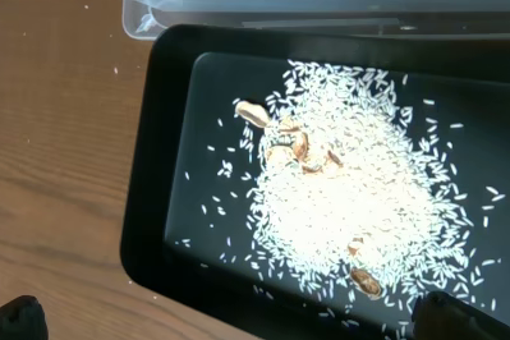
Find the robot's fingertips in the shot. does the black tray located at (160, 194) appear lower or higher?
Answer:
The black tray located at (160, 194) is higher in the shot.
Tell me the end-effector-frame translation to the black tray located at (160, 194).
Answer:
You'd move 0.051 m left, 0.089 m down and 0.213 m forward.
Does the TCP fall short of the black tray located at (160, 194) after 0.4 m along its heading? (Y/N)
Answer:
N
